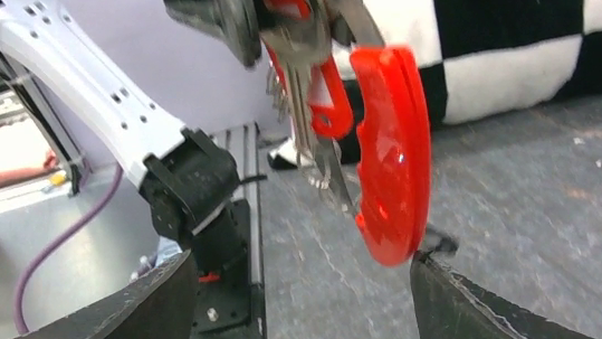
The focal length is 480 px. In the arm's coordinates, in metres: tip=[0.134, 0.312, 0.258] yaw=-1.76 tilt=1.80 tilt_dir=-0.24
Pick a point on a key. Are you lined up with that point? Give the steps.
Key: pixel (296, 88)
Going straight down, the gripper lands at: (303, 261)
Error right in the picture ~ 0.012 m
Error up in the picture ~ 0.003 m
Picture right, in the arm's axes = (cos(yaw), sin(yaw)) = (cos(-1.76), sin(-1.76)) = (-0.188, -0.982)
Picture up, in the arm's axes = (-sin(yaw), cos(yaw)) = (0.982, -0.188)
Move = error right * picture right + error up * picture up = 0.012 * (-0.188, -0.982) + 0.003 * (0.982, -0.188) = (0.001, -0.012) m
New position = tip + move = (0.134, 0.312) + (0.001, -0.012) = (0.135, 0.300) m
Distance to move = sqrt(0.001**2 + (-0.012)**2) = 0.012 m
Lined up (within 0.02 m)? 0.012 < 0.02, so yes
